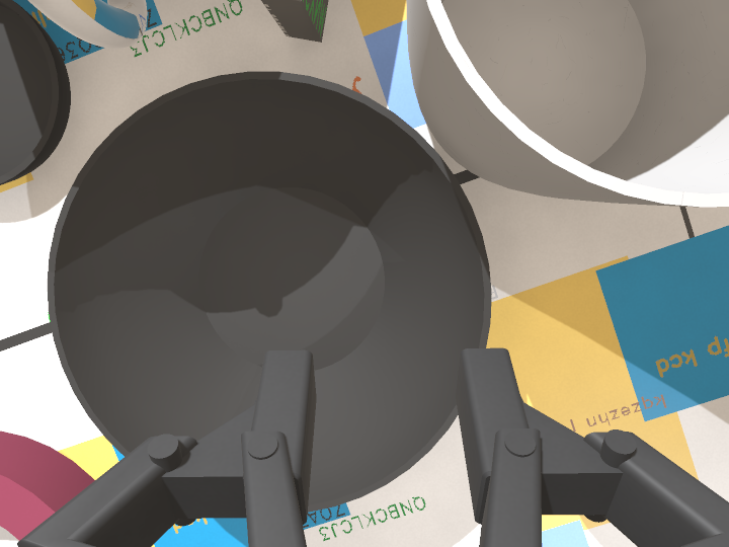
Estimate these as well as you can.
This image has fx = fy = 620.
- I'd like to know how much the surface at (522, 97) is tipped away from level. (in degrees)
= 0
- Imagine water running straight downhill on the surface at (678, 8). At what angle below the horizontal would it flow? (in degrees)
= 86
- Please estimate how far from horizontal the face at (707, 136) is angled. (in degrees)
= 89
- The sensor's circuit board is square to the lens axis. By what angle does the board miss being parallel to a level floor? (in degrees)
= 8
